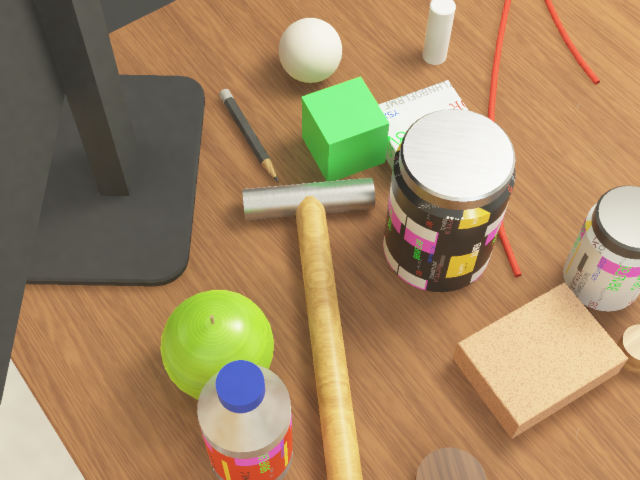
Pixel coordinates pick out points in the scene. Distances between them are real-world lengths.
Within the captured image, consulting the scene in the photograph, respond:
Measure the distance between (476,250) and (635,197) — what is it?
0.123 meters

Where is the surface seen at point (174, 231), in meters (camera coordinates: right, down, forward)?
(-0.121, -0.007, 0.764)

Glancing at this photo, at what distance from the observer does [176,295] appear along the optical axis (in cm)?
74.4

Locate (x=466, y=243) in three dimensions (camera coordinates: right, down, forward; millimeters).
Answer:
(108, 3, 679)

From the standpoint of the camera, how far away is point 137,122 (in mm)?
823

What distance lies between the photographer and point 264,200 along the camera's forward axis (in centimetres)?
76.3

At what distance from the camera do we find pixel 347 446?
2.146ft

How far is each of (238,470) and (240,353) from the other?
0.080 metres

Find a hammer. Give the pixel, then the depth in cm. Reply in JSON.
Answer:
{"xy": [322, 301], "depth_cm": 71.4}

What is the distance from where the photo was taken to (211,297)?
2.176 ft

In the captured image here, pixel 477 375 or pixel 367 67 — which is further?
pixel 367 67

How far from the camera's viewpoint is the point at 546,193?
80.0 centimetres

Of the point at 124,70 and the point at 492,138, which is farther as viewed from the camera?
the point at 124,70

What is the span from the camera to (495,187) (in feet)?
2.097

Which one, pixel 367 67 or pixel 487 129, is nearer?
pixel 487 129

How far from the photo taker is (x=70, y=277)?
0.740 m

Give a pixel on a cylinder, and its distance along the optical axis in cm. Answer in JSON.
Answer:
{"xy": [438, 31], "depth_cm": 83.7}

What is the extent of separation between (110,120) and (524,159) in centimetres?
36.2

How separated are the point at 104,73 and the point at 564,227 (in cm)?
39.8
